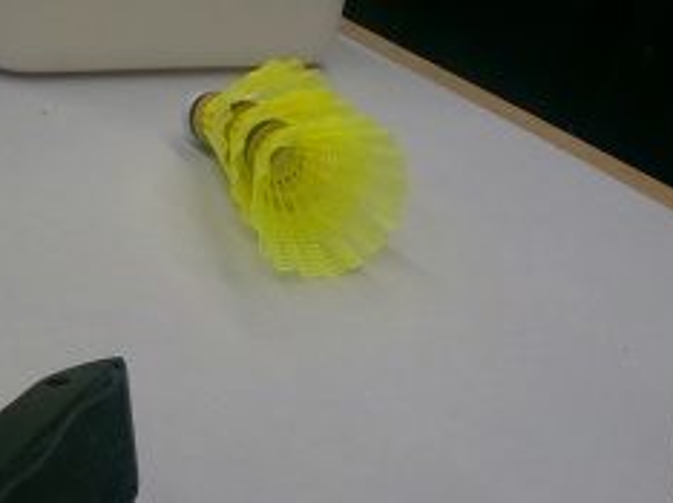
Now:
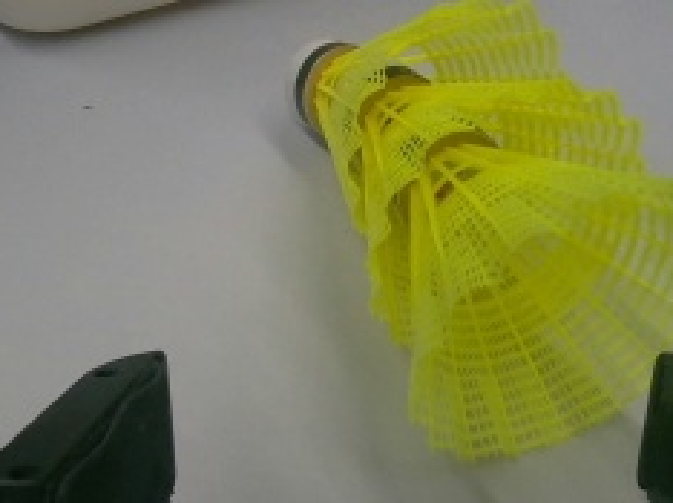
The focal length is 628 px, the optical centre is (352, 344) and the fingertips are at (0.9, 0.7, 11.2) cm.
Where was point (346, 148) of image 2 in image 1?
[222, 148]
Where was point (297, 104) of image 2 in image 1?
[191, 128]
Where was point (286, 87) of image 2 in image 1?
[183, 125]
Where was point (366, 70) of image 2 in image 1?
[226, 104]
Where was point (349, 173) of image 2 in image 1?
[226, 162]
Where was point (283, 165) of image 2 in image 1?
[182, 162]
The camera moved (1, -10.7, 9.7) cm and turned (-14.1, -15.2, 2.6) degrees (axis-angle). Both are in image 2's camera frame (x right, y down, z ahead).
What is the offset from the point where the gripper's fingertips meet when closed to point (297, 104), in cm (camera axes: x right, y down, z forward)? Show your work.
Same point in image 1: (191, 128)
Lens distortion: small
Corrected for the turn = (191, 128) rotated by (14.1, 15.2, -2.6) degrees = (339, -49)
Parallax in y = -49 - 104 = -153 px
Pixels from centre = -49 - 344 = -393 px
Depth = (focal length * move down - pixels from centre * move ahead) / parallax = (628 * (-10.7) - (-393) * 9.7) / (-153) = (-6719.6 - (-3812.1)) / (-153) = -2907.5 / (-153) = 19.0 cm
Right of the camera = (x - centre x) * depth / focal length = (297 - 352) * 19.0 / 628 = -1.7 cm
Down from the camera = (y - centre y) * depth / focal length = (104 - 344) * 19.0 / 628 = -7.3 cm
Offset = (right, down, depth) - fingertips = (-1.7, -7.3, 19.0) - (0.9, 0.7, 11.2) = (-2.6, -8.0, 7.8) cm
Between the fingers? no
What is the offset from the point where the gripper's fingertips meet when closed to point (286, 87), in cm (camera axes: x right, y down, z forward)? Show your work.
Same point in image 1: (183, 125)
Lens distortion: small
Corrected for the turn = (183, 125) rotated by (14.1, 15.2, -2.6) degrees = (330, -51)
Parallax in y = -51 - 87 = -138 px
Pixels from centre = -51 - 344 = -395 px
Depth = (focal length * move down - pixels from centre * move ahead) / parallax = (628 * (-10.7) - (-395) * 9.7) / (-138) = (-6719.6 - (-3831.5)) / (-138) = -2888.1 / (-138) = 20.9 cm
Right of the camera = (x - centre x) * depth / focal length = (286 - 352) * 20.9 / 628 = -2.2 cm
Down from the camera = (y - centre y) * depth / focal length = (87 - 344) * 20.9 / 628 = -8.6 cm
Offset = (right, down, depth) - fingertips = (-2.2, -8.6, 20.9) - (0.9, 0.7, 11.2) = (-3.1, -9.3, 9.7) cm
Between the fingers? no
